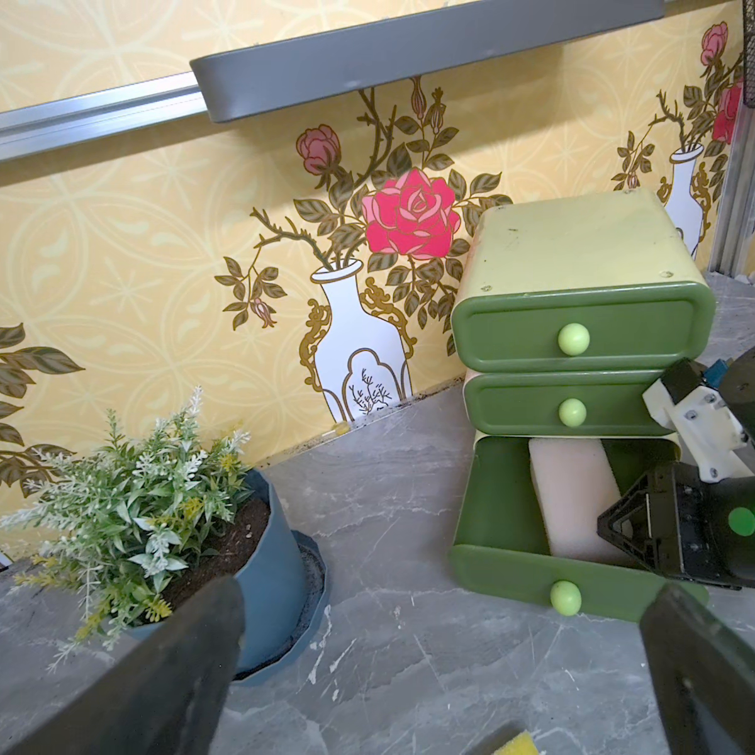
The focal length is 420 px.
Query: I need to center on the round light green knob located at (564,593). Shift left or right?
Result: Right.
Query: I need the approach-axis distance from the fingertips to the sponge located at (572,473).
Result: 23.7 cm.
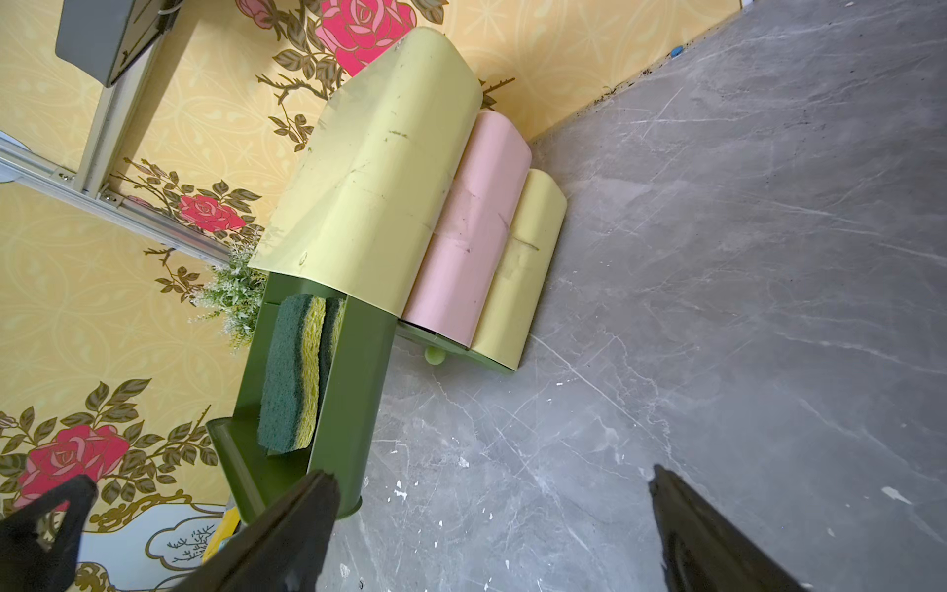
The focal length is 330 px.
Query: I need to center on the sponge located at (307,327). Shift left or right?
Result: Left.
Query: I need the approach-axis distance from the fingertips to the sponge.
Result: 17.0 cm.
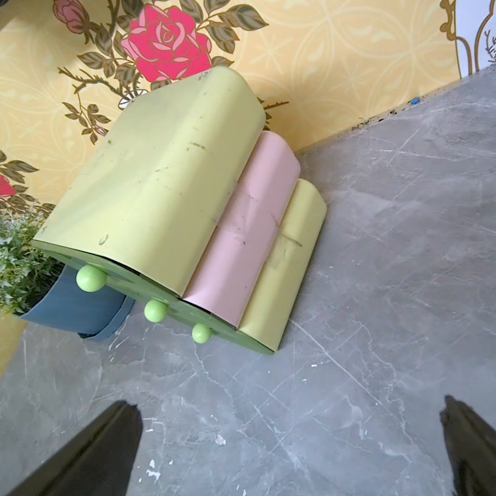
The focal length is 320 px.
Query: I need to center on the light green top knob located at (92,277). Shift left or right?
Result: Left.
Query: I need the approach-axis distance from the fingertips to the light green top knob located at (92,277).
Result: 20.5 cm.
